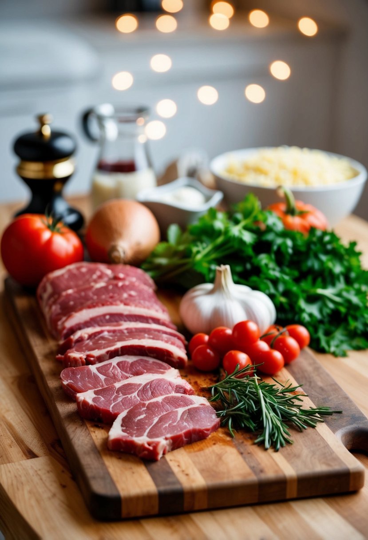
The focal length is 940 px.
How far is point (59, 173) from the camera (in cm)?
116.7
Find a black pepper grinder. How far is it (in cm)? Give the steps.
Pixel: (47, 171)
Edges: (37, 116), (68, 226)
Span in pixels = √((68 − 37)² + (226 − 116)²) = 114 px
True span ≈ 14.1 cm
Depth = focal length × true span / span in pixels = 940 × 14.1 / 114 = 116.3 cm
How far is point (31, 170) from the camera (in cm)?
116.1
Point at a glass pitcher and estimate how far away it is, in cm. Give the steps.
Pixel: (119, 152)
Edges: (115, 106), (123, 197)
Span in pixels = √((123 − 115)² + (197 − 106)²) = 91 px
True span ≈ 11.6 cm
Depth = focal length × true span / span in pixels = 940 × 11.6 / 91 = 119.8 cm
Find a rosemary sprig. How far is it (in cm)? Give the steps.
Pixel: (264, 407)
Edges: (209, 388), (342, 412)
Span in pixels = √((342 − 209)² + (412 − 388)²) = 135 px
True span ≈ 12.5 cm
Depth = focal length × true span / span in pixels = 940 × 12.5 / 135 = 87.0 cm
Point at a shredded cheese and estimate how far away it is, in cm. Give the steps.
Pixel: (290, 168)
Edges: (227, 168), (357, 171)
Span in pixels = √((357 − 227)² + (171 − 168)²) = 130 px
True span ≈ 17.0 cm
Depth = focal length × true span / span in pixels = 940 × 17.0 / 130 = 122.9 cm
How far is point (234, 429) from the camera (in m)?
0.869
